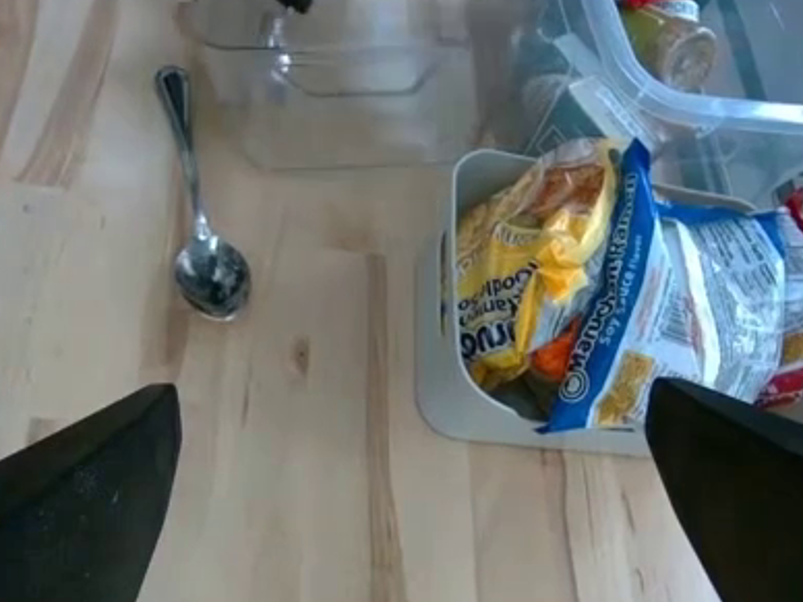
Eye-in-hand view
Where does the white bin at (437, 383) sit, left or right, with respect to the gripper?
right
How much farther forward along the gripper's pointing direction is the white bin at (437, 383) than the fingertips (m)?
0.207 meters
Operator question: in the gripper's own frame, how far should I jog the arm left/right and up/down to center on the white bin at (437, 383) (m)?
right: 0.025 meters; down: 0.100 meters
